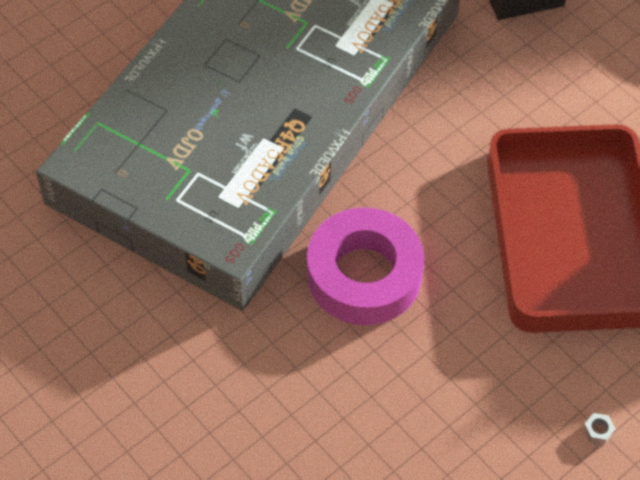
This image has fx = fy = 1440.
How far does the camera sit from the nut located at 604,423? It's about 711 millimeters away.
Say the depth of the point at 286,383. Around 724 millimeters.
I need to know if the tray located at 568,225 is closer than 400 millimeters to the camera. no
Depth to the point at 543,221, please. I'd say 774 millimeters.
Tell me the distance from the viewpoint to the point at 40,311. It's about 744 millimeters away.
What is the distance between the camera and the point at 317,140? 764 millimeters, roughly.
